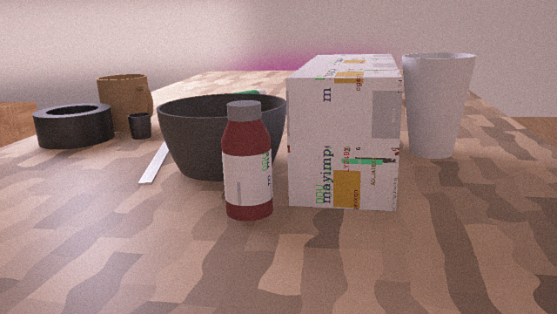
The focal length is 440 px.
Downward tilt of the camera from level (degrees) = 18
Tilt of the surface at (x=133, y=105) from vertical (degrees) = 2
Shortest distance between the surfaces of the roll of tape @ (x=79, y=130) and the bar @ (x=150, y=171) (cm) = 9.8
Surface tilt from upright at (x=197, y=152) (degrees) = 15
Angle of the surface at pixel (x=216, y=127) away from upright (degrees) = 5
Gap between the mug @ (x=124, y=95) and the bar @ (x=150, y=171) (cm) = 9.5
